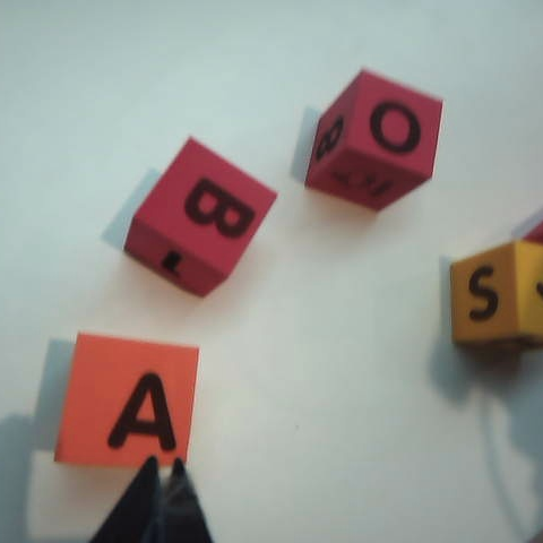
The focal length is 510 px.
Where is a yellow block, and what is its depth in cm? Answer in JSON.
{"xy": [506, 289], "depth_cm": 27.1}
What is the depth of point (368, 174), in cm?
28.0
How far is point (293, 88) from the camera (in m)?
0.326
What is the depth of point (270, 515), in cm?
25.7
